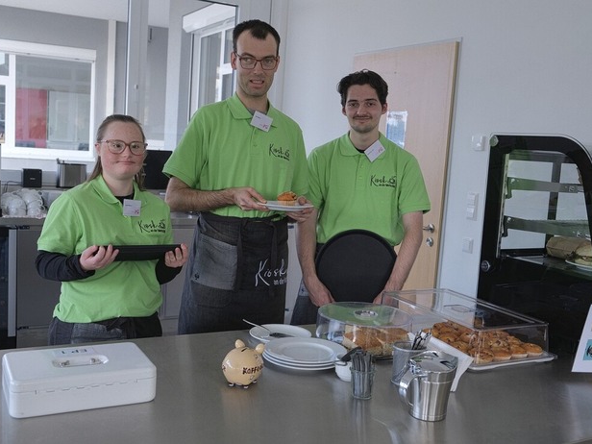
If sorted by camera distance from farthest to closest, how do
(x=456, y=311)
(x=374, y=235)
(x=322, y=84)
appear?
(x=322, y=84), (x=374, y=235), (x=456, y=311)

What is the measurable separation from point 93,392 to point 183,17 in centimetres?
509

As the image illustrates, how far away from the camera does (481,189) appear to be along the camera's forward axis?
3912 mm

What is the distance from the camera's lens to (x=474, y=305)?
2032 mm

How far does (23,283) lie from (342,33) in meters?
3.18

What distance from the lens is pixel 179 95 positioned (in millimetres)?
5952

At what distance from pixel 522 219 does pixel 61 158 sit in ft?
18.5

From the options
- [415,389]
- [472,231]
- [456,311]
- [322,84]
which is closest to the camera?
[415,389]

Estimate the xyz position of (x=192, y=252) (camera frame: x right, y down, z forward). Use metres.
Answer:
(-0.38, 0.11, 2.31)

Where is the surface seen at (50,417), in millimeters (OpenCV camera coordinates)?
(-500, 399, 1273)

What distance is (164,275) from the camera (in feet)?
6.78

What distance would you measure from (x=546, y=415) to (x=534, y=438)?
154mm

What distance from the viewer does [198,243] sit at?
2.26m

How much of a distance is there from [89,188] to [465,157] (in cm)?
271

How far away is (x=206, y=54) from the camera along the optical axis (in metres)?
6.04

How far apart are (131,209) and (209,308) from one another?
45 cm

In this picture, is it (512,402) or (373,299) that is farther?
(373,299)

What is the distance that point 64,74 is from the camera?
668 centimetres

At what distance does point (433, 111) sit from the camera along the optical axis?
427 cm

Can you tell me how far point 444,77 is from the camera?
417 centimetres

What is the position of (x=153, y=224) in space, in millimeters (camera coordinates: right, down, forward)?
(-475, 8, 2080)

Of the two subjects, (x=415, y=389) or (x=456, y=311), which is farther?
(x=456, y=311)

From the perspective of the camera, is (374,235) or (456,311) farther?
(374,235)
